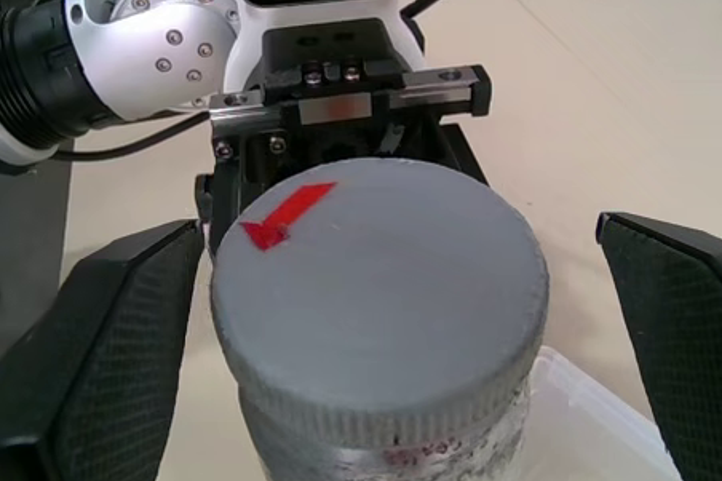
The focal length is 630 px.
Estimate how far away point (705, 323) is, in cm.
7.4
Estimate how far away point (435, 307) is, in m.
0.080
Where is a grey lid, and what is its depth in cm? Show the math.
Position in the image: (387, 326)
Edge pixels: (213, 302), (547, 302)
Size in the image = 547 - 213 = 334 px
Actual size: about 4.4 cm
Depth = focal length * actual size / size in the image = 630 * 4.4 / 334 = 8.3 cm
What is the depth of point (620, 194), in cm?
38.8
